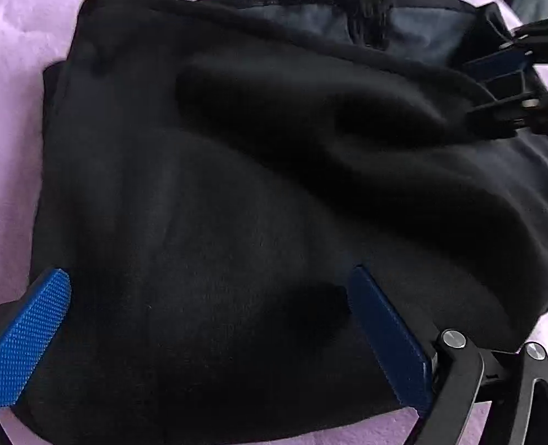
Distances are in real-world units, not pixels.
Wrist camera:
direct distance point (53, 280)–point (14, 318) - 0.025 meters.
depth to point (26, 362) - 0.072 meters.
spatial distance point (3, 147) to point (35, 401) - 0.187 meters.
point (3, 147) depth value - 0.184 meters.
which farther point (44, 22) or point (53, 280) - Point (44, 22).
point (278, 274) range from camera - 0.132 meters.
